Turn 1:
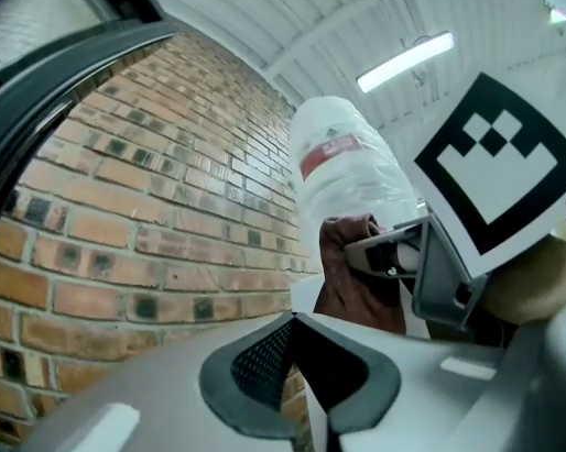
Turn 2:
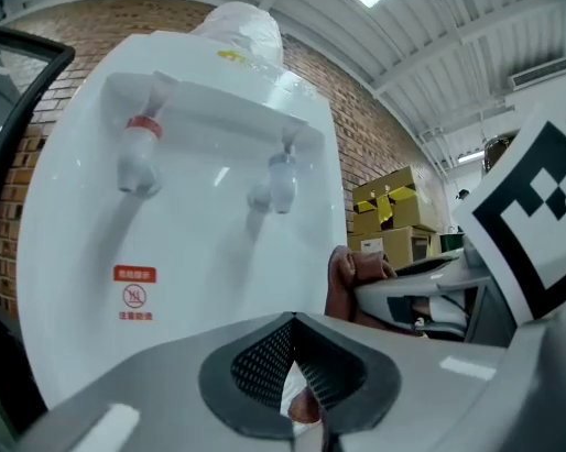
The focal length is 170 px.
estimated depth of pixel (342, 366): 2.3 inches
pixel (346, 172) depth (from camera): 35.6 inches
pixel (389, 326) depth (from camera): 4.1 inches
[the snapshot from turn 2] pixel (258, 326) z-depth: 3.3 inches
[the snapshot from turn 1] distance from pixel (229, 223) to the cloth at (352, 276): 13.3 inches
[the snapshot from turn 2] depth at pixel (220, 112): 6.0 inches
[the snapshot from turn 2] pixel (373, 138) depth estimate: 48.5 inches
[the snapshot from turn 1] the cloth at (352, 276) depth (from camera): 6.4 inches
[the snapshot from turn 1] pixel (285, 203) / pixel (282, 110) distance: 35.1 inches
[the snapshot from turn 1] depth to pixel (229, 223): 16.5 inches
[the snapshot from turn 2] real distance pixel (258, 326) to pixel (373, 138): 63.6 inches
